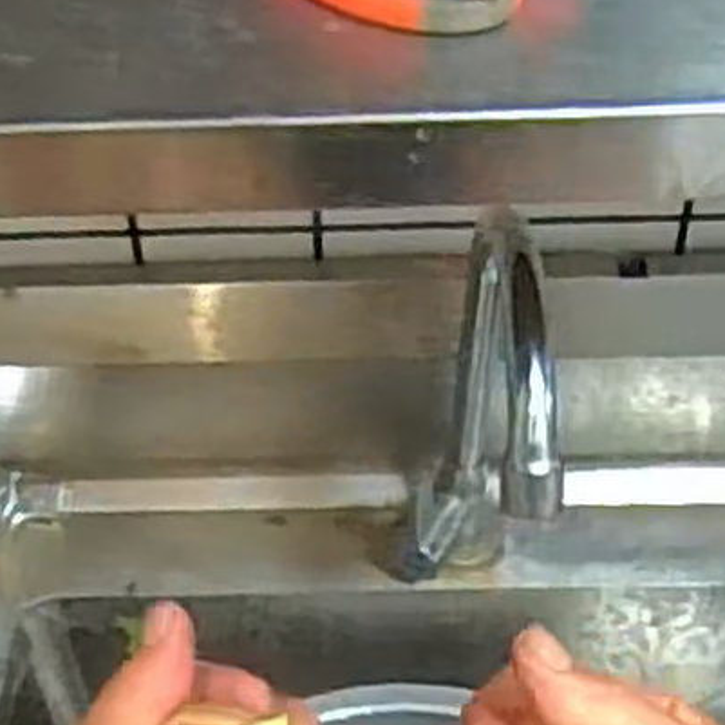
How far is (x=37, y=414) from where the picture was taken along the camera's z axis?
80.1 cm

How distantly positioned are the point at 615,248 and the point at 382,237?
12.8 centimetres

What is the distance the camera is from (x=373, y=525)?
77.8 cm

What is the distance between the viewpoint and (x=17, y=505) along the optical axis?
2.552ft

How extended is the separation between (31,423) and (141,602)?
0.457 ft

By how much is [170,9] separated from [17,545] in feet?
1.64

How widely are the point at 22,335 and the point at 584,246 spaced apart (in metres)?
0.31

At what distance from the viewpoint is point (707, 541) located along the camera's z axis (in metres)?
0.79

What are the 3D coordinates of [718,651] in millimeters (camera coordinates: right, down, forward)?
(213, 173, 794)

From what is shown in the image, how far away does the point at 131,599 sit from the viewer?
2.424ft

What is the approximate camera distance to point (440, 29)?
310 mm

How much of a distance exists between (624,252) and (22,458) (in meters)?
0.38

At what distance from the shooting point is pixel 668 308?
0.73 m

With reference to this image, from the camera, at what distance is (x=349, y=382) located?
0.79 metres

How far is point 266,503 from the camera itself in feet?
2.58

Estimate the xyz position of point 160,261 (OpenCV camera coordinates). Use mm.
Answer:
(-113, -56, 728)

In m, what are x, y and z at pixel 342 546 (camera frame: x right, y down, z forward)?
(-0.012, 0.108, 0.777)
